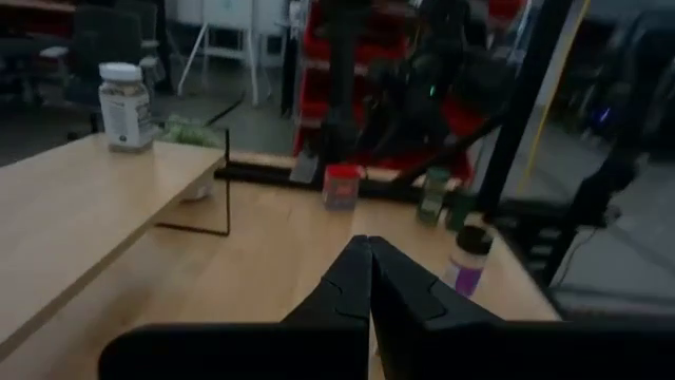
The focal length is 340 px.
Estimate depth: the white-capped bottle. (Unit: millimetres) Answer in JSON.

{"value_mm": 414}

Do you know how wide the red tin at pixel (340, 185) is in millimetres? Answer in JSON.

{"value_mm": 70}

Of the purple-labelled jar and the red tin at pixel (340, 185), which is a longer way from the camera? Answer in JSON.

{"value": "red tin"}

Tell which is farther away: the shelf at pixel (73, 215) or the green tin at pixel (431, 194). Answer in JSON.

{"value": "green tin"}

